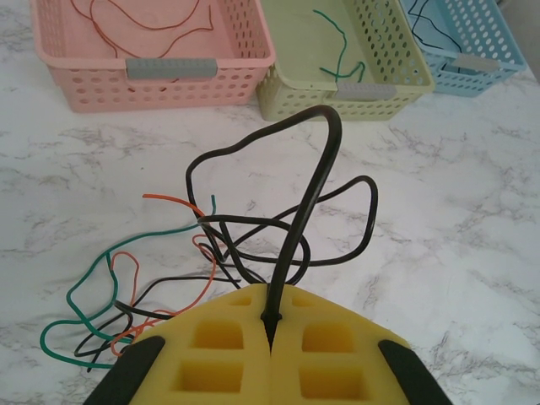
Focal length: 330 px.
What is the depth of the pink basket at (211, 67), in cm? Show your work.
True size ≈ 20.4 cm
Opposite edges: (39, 56), (274, 56)
Size in the image = 274 - 39 = 235 px
Depth = focal length × true size / size in the image = 330 × 20.4 / 235 = 28.6 cm
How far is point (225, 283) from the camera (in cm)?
31.7
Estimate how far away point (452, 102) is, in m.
0.53
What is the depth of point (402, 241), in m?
0.40
